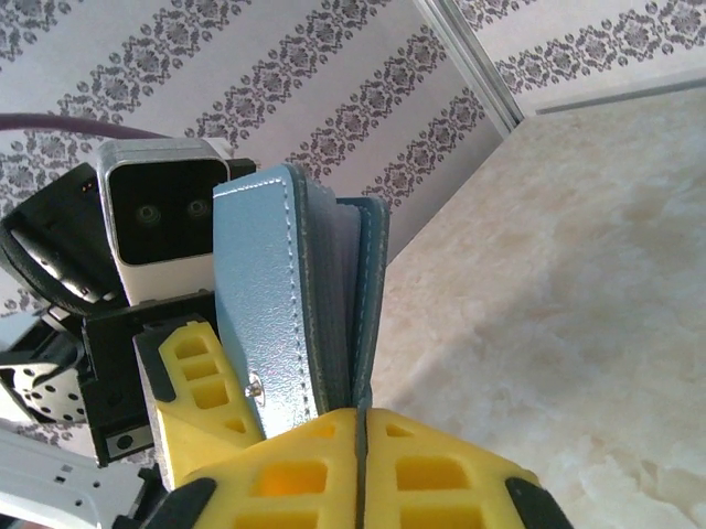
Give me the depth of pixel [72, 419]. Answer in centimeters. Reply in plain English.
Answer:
Pixel [72, 419] appears at a camera distance of 26.7 centimeters.
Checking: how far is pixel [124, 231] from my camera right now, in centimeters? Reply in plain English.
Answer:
Along the camera's viewing axis, pixel [124, 231] is 15.8 centimeters out.
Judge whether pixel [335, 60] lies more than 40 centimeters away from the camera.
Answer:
Yes
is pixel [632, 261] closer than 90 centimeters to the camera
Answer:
Yes
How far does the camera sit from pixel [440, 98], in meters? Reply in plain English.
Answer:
From where the picture was taken, pixel [440, 98] is about 0.792 meters away.
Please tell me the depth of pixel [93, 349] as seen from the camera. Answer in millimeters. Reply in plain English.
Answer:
The range from the camera to pixel [93, 349] is 160 millimeters.
